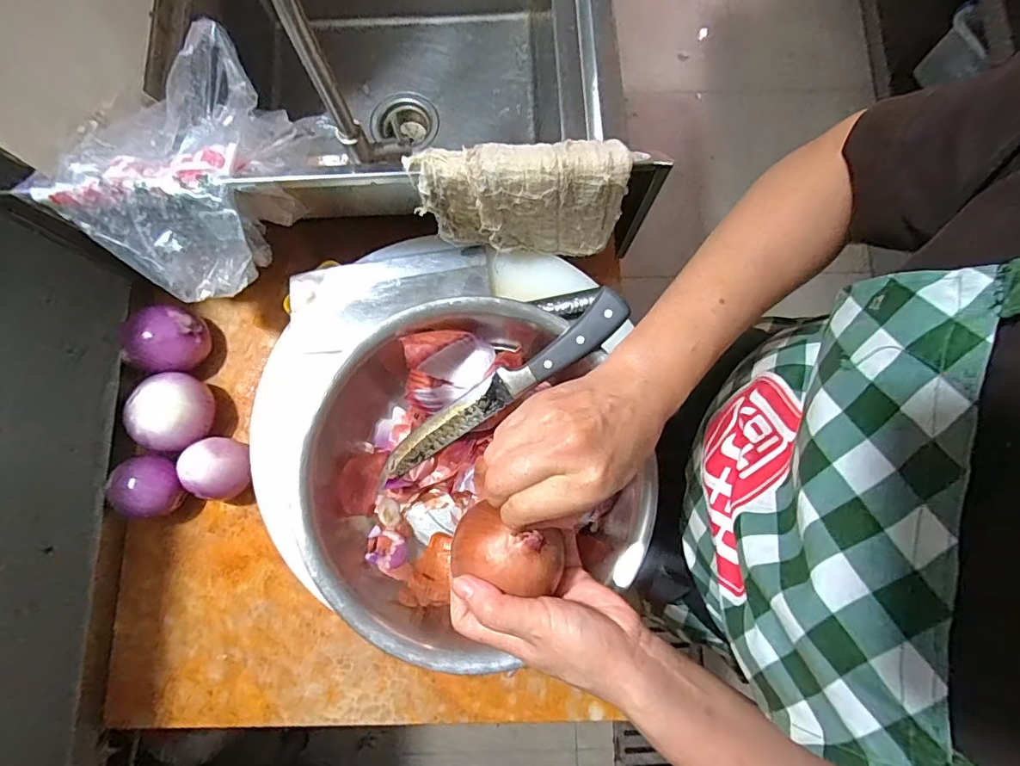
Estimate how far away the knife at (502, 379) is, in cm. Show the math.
Edges: (383, 481), (624, 299)
True size across the view: about 26.8 cm
Size in pixels = sqrt((624 - 383)^2 + (481 - 299)^2) = 302 px
Focal length: about 500 px
Depth = focal length * true size / size in pixels = 500 * 26.8 / 302 = 44.4 cm
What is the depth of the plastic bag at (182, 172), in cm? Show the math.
Edges: (226, 30), (60, 217)
True size across the view: about 23.7 cm
Size in pixels = sqrt((226 - 60)^2 + (217 - 30)^2) = 250 px
Depth = focal length * true size / size in pixels = 500 * 23.7 / 250 = 47.4 cm
